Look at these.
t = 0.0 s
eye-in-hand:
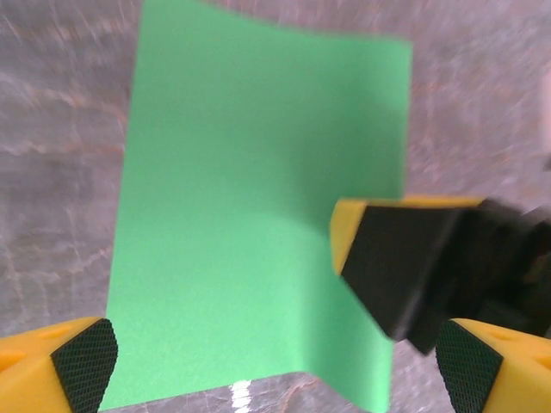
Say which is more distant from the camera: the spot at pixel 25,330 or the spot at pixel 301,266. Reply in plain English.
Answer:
Comparing the spot at pixel 301,266 and the spot at pixel 25,330, the more distant object is the spot at pixel 301,266.
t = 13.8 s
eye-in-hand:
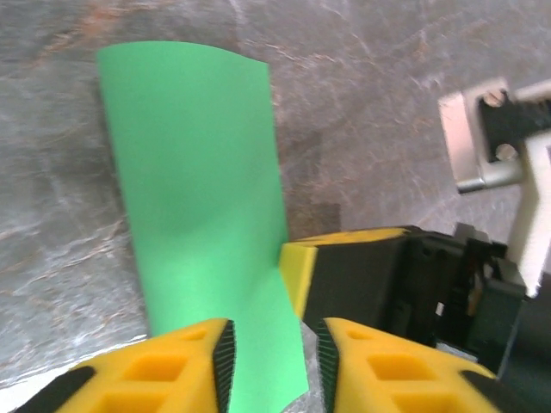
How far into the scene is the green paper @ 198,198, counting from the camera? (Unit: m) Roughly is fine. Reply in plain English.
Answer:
In camera coordinates, the green paper @ 198,198 has a depth of 0.15 metres.
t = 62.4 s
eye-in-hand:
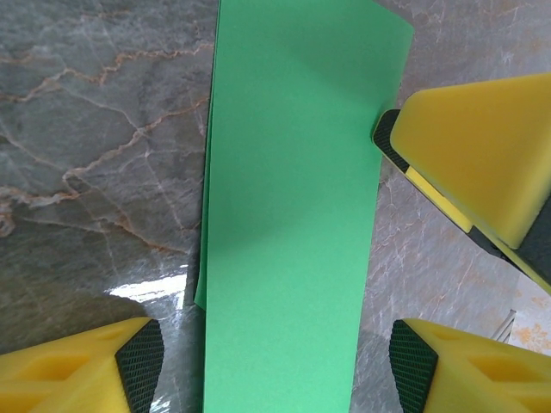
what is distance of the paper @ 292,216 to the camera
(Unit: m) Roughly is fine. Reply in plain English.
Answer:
The camera sees the paper @ 292,216 at a depth of 0.12 metres.
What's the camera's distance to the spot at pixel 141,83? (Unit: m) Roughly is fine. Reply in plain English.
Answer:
Seen from the camera, the spot at pixel 141,83 lies at a depth of 0.08 metres.
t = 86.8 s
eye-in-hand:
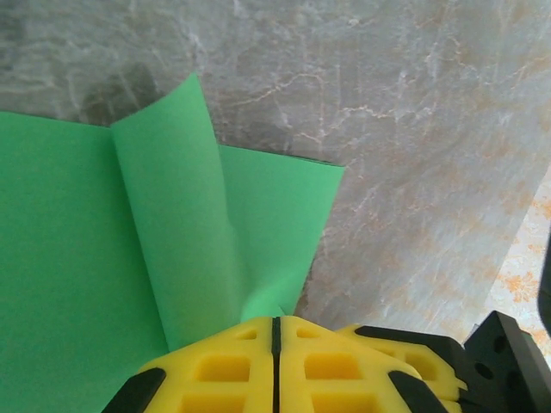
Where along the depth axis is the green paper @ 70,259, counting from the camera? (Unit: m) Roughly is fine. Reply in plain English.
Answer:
The scene depth at the green paper @ 70,259 is 0.06 metres.
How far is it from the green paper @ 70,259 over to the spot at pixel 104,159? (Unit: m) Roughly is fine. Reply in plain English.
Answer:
The distance separating the green paper @ 70,259 and the spot at pixel 104,159 is roughly 0.02 metres.
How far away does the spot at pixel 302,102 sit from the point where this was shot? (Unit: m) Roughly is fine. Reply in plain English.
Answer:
From the viewpoint of this photo, the spot at pixel 302,102 is 0.09 metres away.
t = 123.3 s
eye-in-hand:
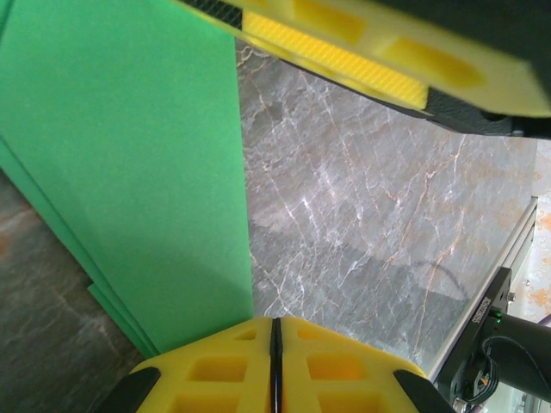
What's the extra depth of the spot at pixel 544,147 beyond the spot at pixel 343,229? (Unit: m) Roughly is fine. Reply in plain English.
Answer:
Seen from the camera, the spot at pixel 544,147 lies further off than the spot at pixel 343,229 by about 0.36 metres.
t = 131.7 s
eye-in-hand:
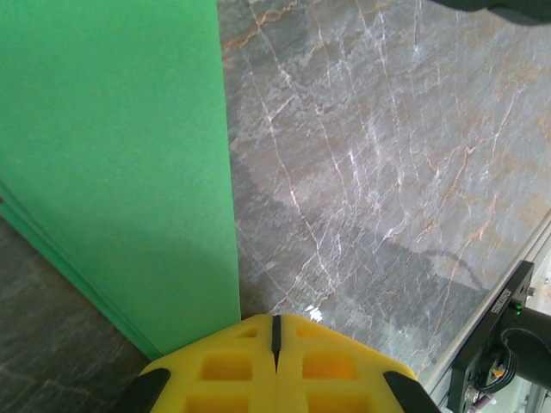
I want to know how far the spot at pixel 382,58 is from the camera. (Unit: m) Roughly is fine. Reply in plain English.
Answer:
In camera coordinates, the spot at pixel 382,58 has a depth of 0.10 metres.
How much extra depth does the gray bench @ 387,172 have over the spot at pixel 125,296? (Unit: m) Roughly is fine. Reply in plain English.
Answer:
The depth gap between the spot at pixel 125,296 and the farther gray bench @ 387,172 is 0.06 metres.
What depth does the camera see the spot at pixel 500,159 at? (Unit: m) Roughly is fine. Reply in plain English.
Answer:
The photo places the spot at pixel 500,159 at a depth of 0.22 metres.
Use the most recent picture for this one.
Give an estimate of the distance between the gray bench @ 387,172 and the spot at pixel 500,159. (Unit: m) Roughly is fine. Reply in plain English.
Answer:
The spot at pixel 500,159 lies at a distance from the gray bench @ 387,172 of about 0.15 metres.
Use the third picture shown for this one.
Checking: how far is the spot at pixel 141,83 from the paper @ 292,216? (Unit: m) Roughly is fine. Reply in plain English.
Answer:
In the real scene, the spot at pixel 141,83 and the paper @ 292,216 are separated by 0.07 metres, point to point.
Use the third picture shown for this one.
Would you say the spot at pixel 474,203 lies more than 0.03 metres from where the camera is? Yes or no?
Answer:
yes
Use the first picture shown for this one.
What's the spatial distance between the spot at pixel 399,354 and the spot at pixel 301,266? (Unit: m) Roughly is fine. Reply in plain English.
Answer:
distance from the spot at pixel 399,354 to the spot at pixel 301,266 is roughly 0.12 metres
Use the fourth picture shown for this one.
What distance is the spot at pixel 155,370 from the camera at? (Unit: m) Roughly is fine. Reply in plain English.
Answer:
The distance between the lens and the spot at pixel 155,370 is 0.06 metres.
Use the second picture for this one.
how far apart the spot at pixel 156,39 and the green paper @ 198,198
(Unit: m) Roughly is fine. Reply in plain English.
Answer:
Straight-line distance, the spot at pixel 156,39 to the green paper @ 198,198: 0.07 metres.
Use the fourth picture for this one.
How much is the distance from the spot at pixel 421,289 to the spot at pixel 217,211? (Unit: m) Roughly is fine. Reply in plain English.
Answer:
From the spot at pixel 421,289 to the spot at pixel 217,211 it is 0.21 metres.
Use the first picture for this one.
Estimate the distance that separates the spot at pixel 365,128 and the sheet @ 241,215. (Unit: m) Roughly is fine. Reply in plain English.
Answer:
A string stretched from the spot at pixel 365,128 to the sheet @ 241,215 would measure 0.11 metres.
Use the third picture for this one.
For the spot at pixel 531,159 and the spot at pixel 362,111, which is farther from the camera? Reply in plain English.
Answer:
Measured from the camera, the farther of the spot at pixel 531,159 and the spot at pixel 362,111 is the spot at pixel 362,111.
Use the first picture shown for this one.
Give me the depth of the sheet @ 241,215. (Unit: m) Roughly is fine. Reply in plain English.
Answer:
The sheet @ 241,215 lies at roughly 0.18 metres from the camera.
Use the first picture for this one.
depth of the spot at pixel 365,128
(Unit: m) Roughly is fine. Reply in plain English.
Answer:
The camera is separated from the spot at pixel 365,128 by 0.22 metres.
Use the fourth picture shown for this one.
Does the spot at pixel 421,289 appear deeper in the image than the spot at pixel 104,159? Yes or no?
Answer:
yes
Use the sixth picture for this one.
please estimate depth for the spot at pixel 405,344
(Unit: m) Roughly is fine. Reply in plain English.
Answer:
Measured from the camera, the spot at pixel 405,344 is 0.18 metres away.
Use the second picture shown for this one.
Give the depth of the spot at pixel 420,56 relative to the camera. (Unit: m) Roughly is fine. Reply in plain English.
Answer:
The camera is separated from the spot at pixel 420,56 by 0.23 metres.
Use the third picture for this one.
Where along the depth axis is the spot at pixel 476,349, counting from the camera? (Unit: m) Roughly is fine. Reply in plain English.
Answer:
From the lens, the spot at pixel 476,349 is about 0.07 metres away.
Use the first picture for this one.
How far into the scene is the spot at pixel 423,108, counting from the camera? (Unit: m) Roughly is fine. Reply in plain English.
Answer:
Measured from the camera, the spot at pixel 423,108 is 0.26 metres away.
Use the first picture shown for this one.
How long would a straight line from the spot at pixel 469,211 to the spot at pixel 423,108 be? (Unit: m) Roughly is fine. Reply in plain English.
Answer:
A string stretched from the spot at pixel 469,211 to the spot at pixel 423,108 would measure 0.16 metres.
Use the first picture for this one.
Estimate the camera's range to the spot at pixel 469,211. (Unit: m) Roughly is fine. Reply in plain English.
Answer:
Along the camera's viewing axis, the spot at pixel 469,211 is 0.12 metres out.
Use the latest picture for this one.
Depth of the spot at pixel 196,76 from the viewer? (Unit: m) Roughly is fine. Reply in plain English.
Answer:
The photo places the spot at pixel 196,76 at a depth of 0.06 metres.
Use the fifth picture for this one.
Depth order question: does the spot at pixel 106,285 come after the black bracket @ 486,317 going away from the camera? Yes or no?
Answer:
no
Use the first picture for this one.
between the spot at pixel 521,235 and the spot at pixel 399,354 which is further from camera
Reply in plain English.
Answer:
Given the spot at pixel 521,235 and the spot at pixel 399,354, the farther one from the lens is the spot at pixel 399,354.
